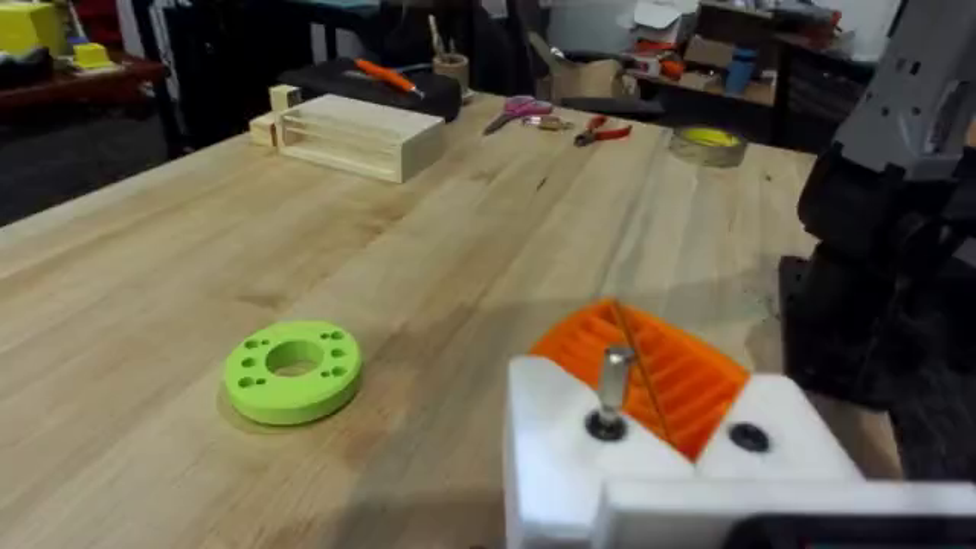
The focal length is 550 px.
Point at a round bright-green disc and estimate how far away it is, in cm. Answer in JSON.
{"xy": [293, 366], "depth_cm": 39.2}
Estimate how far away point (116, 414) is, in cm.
35.2
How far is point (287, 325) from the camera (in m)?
0.405
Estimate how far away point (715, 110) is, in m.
2.185
